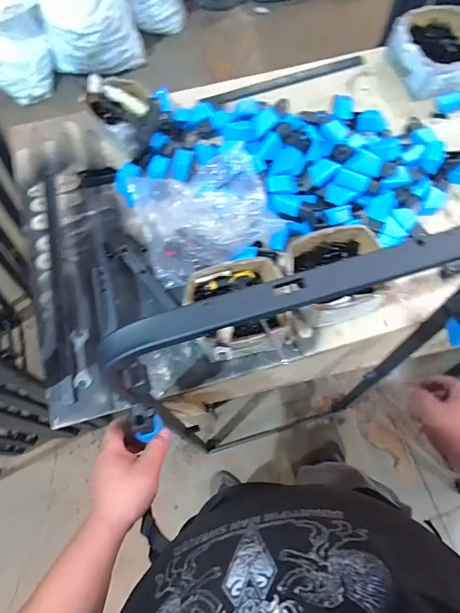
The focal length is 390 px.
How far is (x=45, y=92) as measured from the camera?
1866 millimetres

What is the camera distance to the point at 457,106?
840 mm

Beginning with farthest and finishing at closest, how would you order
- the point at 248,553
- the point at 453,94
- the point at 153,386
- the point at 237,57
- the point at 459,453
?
1. the point at 237,57
2. the point at 453,94
3. the point at 153,386
4. the point at 459,453
5. the point at 248,553

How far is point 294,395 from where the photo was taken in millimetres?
1371

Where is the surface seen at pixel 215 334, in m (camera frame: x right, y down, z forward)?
(-0.021, 0.042, 0.588)

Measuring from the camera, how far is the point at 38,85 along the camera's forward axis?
1832 millimetres

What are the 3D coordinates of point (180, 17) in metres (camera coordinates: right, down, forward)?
(-0.252, -1.471, 2.002)

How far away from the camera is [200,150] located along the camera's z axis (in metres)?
0.773

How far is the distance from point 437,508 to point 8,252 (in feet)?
4.955

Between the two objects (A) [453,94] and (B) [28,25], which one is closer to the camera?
(A) [453,94]

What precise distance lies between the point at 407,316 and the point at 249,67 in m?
2.095

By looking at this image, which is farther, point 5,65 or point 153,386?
point 5,65

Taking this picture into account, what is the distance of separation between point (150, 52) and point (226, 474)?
203.5 centimetres

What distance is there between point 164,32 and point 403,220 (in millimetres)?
1894

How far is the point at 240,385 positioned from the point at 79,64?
5.741 feet

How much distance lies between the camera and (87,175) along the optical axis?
75.5 centimetres

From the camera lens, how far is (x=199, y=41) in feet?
7.027

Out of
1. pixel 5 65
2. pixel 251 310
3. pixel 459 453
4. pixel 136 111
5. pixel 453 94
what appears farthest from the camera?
pixel 5 65

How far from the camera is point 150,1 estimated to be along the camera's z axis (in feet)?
6.132

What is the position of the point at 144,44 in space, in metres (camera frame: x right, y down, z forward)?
(-0.428, -1.315, 1.976)

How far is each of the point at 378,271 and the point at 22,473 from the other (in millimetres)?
1483

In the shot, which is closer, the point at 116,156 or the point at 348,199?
the point at 348,199

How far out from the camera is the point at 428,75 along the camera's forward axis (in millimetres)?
799
